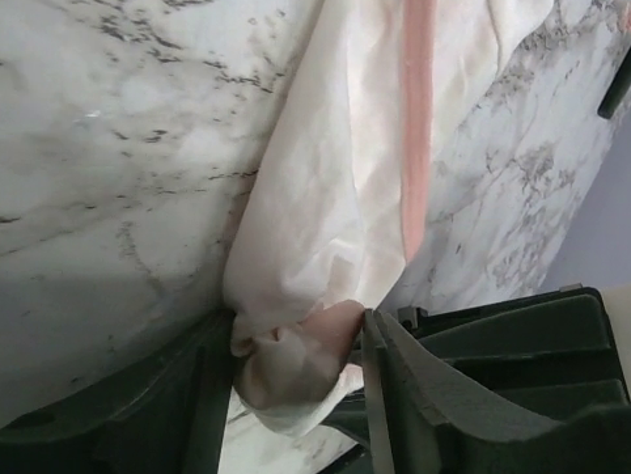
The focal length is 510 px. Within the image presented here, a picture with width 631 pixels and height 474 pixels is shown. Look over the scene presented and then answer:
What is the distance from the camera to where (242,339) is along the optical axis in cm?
14.8

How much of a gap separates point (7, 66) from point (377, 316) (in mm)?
103

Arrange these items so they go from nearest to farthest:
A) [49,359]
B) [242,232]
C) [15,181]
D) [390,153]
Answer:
[15,181] < [49,359] < [242,232] < [390,153]

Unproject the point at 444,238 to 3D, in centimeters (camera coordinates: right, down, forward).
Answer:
(7.2, 0.1, 28.6)

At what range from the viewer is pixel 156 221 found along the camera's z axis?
11.6 centimetres

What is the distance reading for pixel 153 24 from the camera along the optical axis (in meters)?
0.096

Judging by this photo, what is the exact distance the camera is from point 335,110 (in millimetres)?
134

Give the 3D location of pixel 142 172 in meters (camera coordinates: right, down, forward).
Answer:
(-0.036, -0.013, 0.107)

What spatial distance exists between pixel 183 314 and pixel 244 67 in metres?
0.065

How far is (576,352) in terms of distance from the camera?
19.7cm

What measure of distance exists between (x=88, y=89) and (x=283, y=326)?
0.082 meters

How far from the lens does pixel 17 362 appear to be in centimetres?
10.3

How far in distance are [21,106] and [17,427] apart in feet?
0.164

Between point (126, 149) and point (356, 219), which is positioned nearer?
point (126, 149)

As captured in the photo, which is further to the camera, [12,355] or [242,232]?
[242,232]

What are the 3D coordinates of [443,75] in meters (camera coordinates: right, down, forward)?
(0.041, -0.052, 0.167)

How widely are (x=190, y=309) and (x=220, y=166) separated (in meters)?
0.041

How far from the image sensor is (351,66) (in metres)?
0.137

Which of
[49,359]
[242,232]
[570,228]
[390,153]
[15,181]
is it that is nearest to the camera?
[15,181]

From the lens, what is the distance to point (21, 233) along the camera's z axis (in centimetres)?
9.2

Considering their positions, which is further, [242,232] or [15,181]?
[242,232]

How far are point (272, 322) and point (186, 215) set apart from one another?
42 millimetres

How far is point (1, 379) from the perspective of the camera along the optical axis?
101 millimetres
